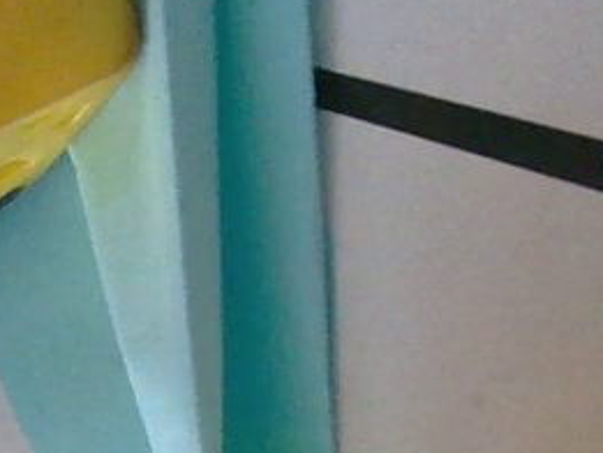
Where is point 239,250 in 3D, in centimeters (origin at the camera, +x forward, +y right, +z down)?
(10.6, -0.7, 0.3)

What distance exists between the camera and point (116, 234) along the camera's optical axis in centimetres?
11.5

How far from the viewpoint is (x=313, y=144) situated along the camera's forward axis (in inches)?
3.85

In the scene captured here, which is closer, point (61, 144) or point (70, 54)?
point (70, 54)

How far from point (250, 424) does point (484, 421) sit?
1.27 inches

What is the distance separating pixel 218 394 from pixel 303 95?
0.116 ft

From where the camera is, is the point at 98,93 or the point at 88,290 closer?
the point at 98,93

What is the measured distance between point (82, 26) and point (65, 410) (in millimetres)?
60

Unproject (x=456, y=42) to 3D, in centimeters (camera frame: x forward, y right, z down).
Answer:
(8.4, 1.4, -1.6)

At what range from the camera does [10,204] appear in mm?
139

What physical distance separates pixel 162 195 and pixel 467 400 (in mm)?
42

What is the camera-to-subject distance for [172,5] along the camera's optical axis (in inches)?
4.01

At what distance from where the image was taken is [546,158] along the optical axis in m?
0.079

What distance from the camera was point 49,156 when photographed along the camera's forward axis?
12.1cm

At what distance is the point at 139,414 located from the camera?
0.123 meters

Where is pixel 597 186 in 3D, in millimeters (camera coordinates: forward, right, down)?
(75, 24, -3)

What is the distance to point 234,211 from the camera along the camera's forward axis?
0.106 metres

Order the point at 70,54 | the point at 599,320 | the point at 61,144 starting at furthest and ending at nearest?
the point at 61,144, the point at 70,54, the point at 599,320

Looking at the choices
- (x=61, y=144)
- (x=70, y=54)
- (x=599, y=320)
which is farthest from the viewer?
(x=61, y=144)

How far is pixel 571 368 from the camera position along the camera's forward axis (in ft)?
0.256

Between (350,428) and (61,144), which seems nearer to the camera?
(350,428)
